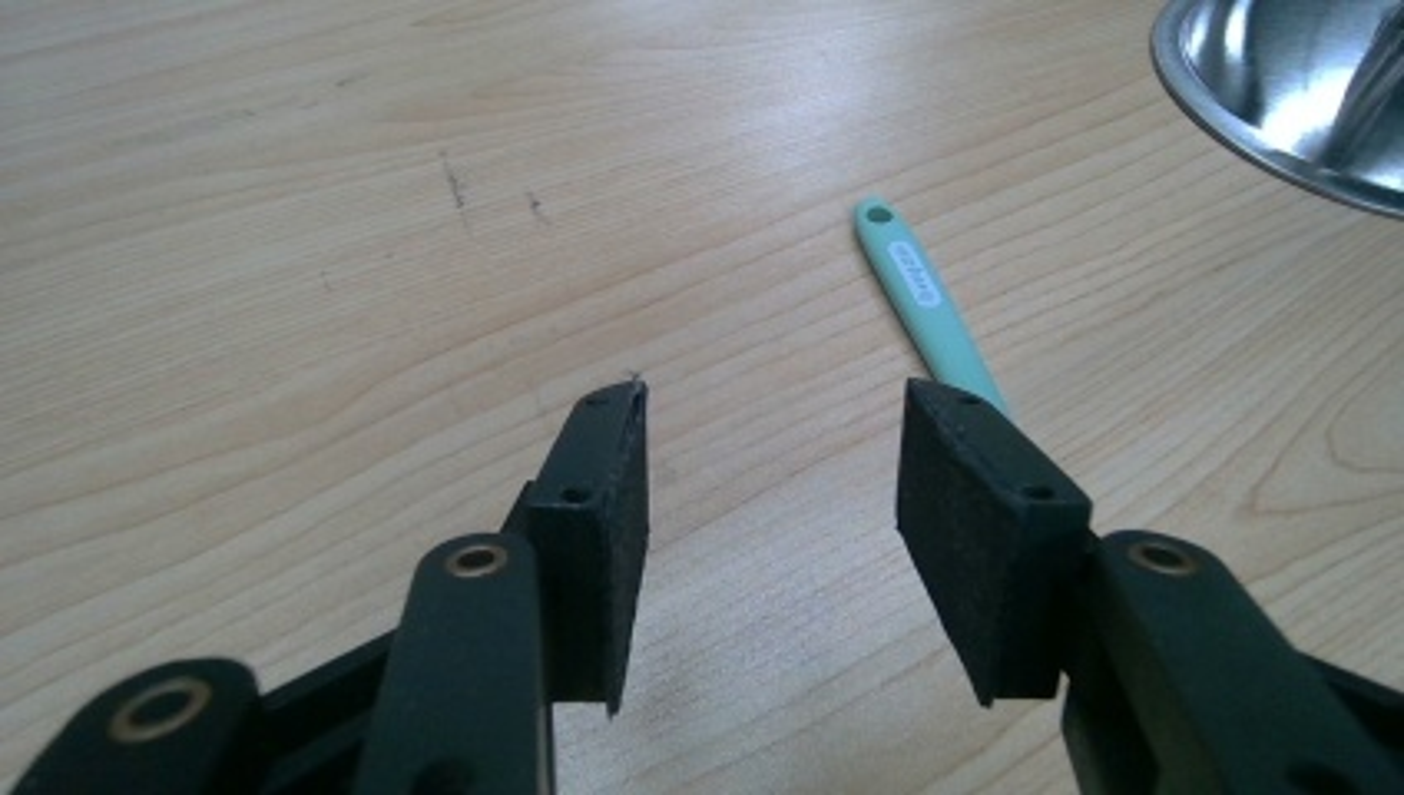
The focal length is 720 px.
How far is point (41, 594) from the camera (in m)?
0.157
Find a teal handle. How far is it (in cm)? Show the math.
Position in the image: (905, 269)
Endpoints: (904, 327), (953, 299)
Size in the image = sqrt((953 - 904)^2 + (327 - 299)^2) = 56 px
True size: about 1.5 cm
Depth = focal length * true size / size in the image = 720 * 1.5 / 56 = 19.3 cm
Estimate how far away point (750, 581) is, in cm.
15.6
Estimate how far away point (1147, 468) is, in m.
0.169
